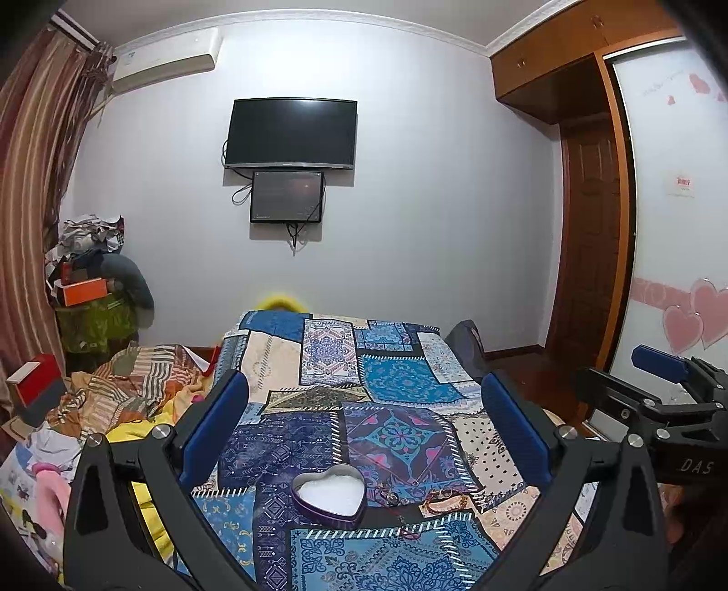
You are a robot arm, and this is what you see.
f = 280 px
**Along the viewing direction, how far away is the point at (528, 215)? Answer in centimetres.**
181.4

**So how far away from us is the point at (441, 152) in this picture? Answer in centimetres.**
158.1

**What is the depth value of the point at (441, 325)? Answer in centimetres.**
184.1

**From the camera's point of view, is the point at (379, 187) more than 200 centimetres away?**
no

